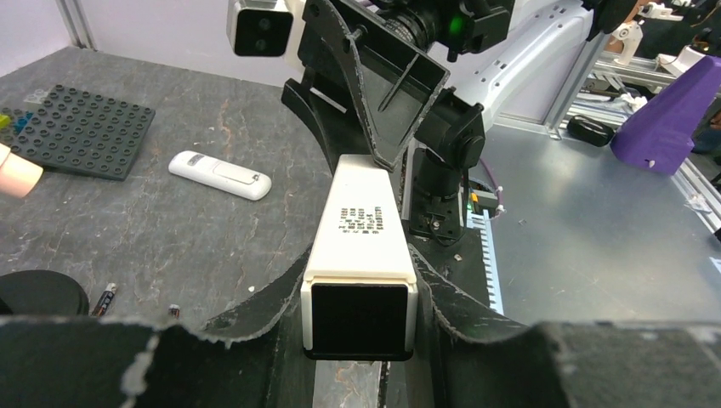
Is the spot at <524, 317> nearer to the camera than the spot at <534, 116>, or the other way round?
The spot at <524, 317>
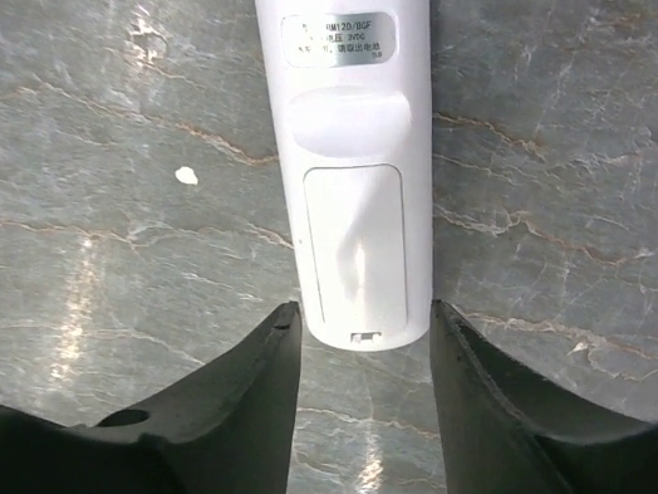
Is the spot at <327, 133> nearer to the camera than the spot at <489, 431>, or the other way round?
The spot at <489, 431>
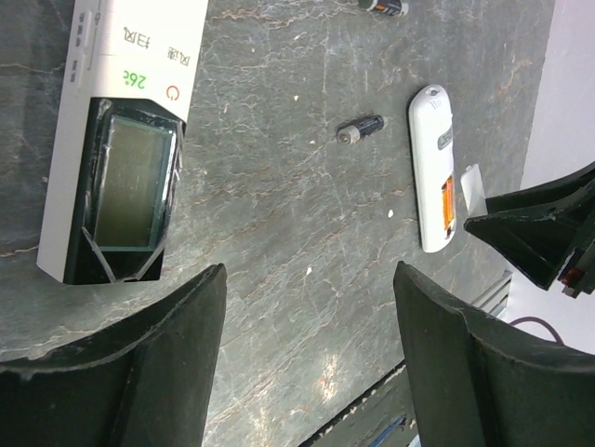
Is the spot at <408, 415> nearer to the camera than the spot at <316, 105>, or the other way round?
The spot at <316, 105>
